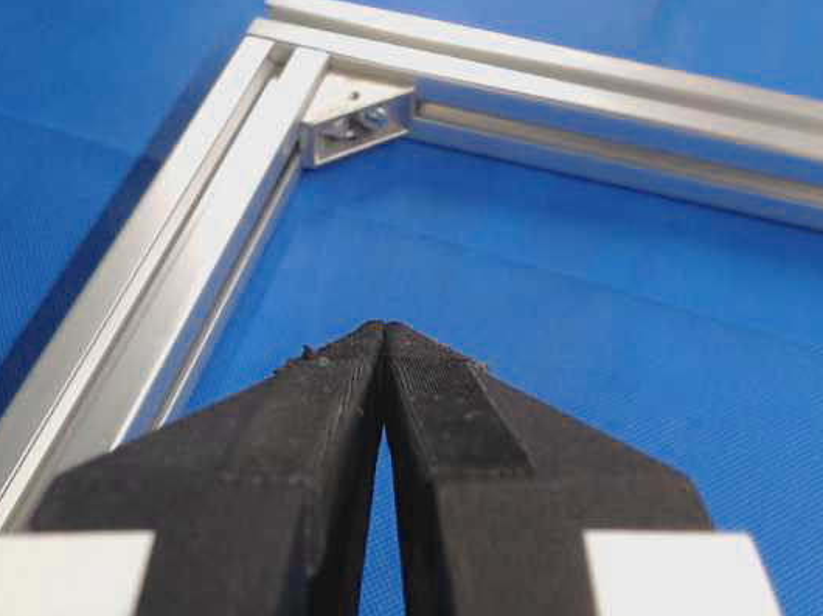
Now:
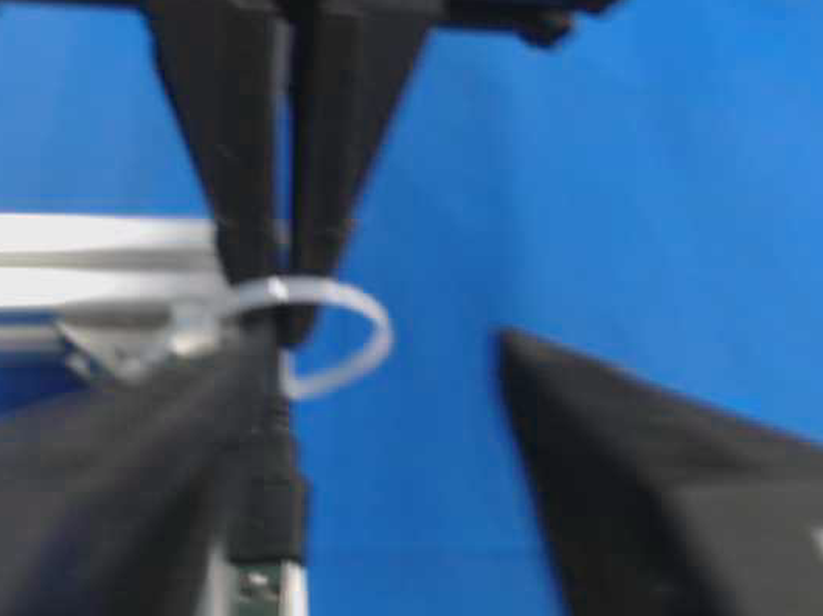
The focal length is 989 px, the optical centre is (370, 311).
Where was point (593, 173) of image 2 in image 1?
out of view
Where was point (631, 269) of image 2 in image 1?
out of view
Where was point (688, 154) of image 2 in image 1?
out of view
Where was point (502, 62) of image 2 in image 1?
out of view
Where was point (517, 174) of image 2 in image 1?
out of view
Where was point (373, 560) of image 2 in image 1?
out of view
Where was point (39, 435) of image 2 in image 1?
on the gripper
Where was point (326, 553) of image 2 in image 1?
out of view
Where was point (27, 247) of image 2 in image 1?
out of view
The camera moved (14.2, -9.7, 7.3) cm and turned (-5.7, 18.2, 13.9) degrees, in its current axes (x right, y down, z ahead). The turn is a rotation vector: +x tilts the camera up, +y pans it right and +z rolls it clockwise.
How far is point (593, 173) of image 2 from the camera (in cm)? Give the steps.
Same point in image 1: out of view, so can't triangulate
Estimated depth: about 35.8 cm
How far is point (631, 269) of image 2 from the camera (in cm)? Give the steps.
Same point in image 1: out of view, so can't triangulate
Estimated depth: about 33.3 cm
